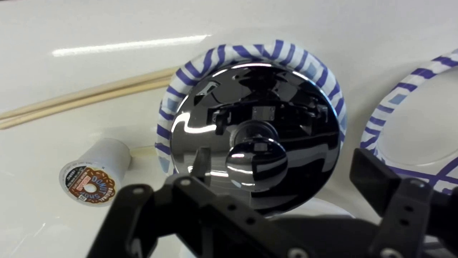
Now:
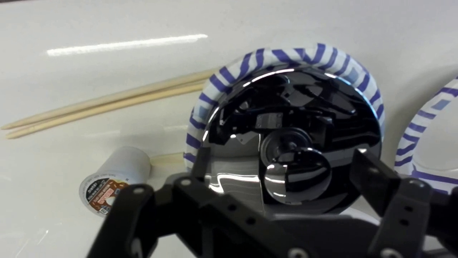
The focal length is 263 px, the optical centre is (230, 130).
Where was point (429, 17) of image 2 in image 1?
[389, 16]
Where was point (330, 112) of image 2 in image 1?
[292, 106]
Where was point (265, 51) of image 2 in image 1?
[226, 46]
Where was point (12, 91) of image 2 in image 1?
[0, 84]
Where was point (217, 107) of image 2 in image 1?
[184, 99]
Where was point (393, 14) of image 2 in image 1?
[353, 13]
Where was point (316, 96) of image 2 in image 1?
[278, 90]
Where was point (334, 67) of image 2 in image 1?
[292, 62]
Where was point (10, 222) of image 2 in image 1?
[1, 210]
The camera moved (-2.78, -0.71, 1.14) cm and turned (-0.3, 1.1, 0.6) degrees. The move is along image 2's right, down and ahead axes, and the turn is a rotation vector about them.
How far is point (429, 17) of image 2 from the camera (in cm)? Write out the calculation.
Same point in image 1: (389, 16)
Lens distortion: small
Corrected for the turn = (389, 16) rotated by (0.3, -1.1, -0.6) degrees = (381, 14)
Shift in x = 381 - 429 = -48 px
Pixels from centre = 381 - 230 = 151 px
Depth = (focal length · move right - pixels from centre · move ahead) / shift = (263 · (-2.78) - 151 · 1.14) / (-48) = (-731.14 - 172.14) / (-48) = -903.28 / (-48) = 18.8 cm
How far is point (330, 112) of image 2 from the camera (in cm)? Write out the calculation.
Same point in image 1: (292, 106)
Lens distortion: small
Corrected for the turn = (292, 106) rotated by (0.3, -1.1, -0.6) degrees = (286, 104)
Shift in x = 286 - 330 = -44 px
Pixels from centre = 286 - 230 = 56 px
Depth = (focal length · move right - pixels from centre · move ahead) / shift = (263 · (-2.78) - 56 · 1.14) / (-44) = (-731.14 - 63.84) / (-44) = -794.98 / (-44) = 18.1 cm
